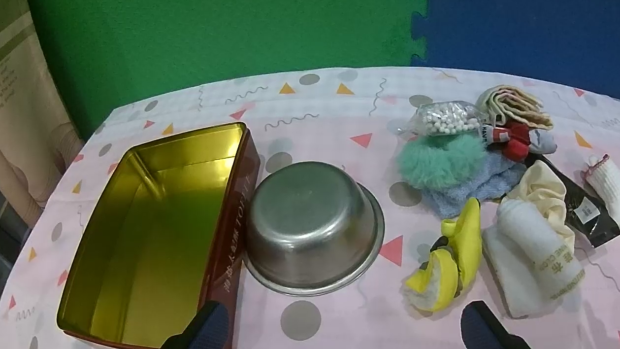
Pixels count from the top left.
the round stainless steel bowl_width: 0.114 metres
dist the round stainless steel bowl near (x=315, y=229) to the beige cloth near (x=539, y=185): 0.194 metres
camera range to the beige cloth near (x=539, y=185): 0.225 metres
